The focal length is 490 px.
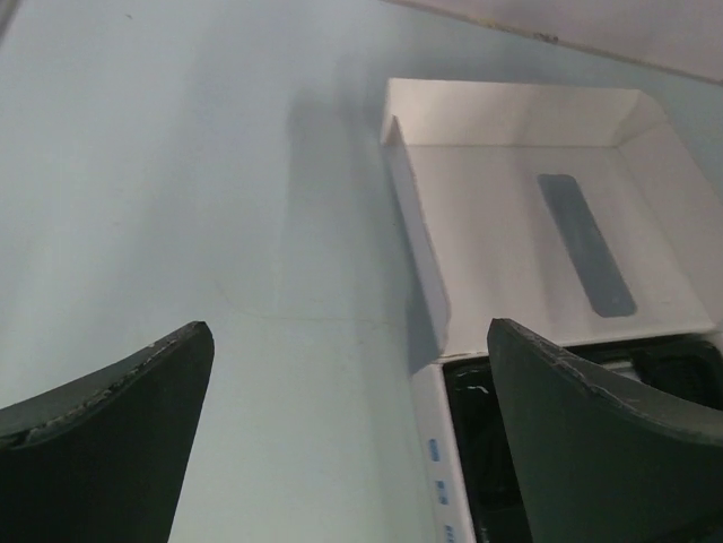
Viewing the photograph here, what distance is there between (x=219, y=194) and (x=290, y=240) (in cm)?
7.5

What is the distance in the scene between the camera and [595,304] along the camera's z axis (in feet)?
1.414

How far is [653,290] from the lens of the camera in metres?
0.440

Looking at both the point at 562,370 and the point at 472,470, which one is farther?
the point at 472,470

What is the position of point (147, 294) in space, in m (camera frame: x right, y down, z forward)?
(-0.168, 0.018, 0.377)

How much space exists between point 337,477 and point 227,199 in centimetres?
24.6

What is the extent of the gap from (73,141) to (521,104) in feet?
1.339

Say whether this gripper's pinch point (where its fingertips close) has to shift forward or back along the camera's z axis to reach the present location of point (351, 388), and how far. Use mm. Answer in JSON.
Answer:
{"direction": "forward", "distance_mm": 236}

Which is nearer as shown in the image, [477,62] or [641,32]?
[477,62]

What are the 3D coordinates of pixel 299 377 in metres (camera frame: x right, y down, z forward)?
(-0.048, 0.083, 0.380)

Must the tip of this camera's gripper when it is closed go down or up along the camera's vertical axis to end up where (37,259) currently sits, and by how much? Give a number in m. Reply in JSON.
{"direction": "up", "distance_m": 0.028}

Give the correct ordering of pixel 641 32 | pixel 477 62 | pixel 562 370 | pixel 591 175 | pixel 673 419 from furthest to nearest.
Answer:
pixel 641 32, pixel 477 62, pixel 591 175, pixel 562 370, pixel 673 419

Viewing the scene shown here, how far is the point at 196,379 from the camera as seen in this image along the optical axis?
133mm

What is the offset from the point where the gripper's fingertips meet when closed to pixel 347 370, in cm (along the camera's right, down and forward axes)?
(-0.8, 6.0, 24.1)

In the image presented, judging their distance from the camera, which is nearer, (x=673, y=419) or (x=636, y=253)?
(x=673, y=419)

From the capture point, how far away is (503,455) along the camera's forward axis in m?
0.342

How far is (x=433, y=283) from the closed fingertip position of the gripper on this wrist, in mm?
208

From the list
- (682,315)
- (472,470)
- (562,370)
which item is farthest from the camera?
(682,315)

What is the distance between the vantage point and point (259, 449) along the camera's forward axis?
0.353m

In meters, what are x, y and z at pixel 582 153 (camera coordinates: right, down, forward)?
(0.235, -0.126, 0.521)

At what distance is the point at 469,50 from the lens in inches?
22.31

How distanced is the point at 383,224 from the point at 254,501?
0.252 meters

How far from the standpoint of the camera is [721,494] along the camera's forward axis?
0.056 metres

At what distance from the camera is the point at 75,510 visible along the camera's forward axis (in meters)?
0.076

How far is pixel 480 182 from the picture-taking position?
47.7 centimetres

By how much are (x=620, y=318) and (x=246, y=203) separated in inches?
13.30

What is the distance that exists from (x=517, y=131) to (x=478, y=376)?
0.264m
